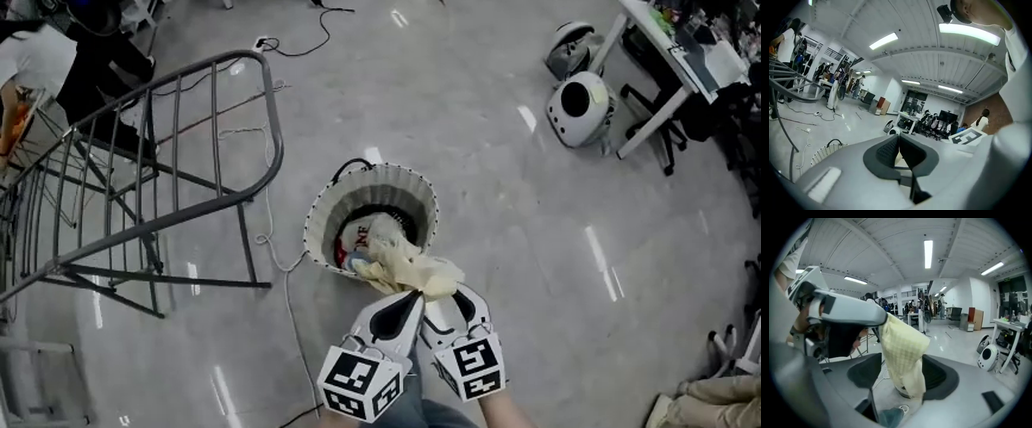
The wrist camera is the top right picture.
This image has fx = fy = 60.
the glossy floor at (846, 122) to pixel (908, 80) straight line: 3.45 m
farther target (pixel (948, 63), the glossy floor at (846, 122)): pixel (948, 63)
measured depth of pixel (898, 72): 3.85 m
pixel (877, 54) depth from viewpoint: 2.57 m
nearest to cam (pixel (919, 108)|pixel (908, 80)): pixel (919, 108)
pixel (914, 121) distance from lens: 1.50 m
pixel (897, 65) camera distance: 3.06 m
